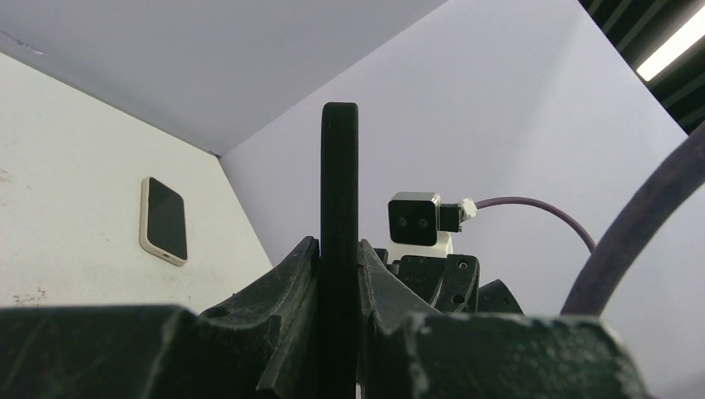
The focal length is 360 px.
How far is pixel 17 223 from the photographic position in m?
0.34

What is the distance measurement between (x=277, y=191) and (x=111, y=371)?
887mm

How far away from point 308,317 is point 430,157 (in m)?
0.80

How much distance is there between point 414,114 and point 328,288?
2.662 feet

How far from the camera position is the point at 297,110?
0.93 meters

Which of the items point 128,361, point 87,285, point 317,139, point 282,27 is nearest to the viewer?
point 128,361

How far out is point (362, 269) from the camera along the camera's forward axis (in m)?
0.10

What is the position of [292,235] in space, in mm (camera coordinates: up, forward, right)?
(-76, 869, -141)

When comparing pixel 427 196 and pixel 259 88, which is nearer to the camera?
pixel 427 196

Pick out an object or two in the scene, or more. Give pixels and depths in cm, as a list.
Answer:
- case (339, 174): 10.6 cm

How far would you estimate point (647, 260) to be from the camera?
746 millimetres

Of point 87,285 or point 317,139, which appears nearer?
point 87,285

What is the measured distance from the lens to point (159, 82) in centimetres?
65.7

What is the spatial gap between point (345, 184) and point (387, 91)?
832 millimetres

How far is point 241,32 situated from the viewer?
0.65 metres

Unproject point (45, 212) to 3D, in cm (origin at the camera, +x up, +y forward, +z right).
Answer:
(-0.9, 37.3, -32.0)

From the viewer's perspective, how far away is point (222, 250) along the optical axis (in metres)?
0.65

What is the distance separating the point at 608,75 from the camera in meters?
0.80
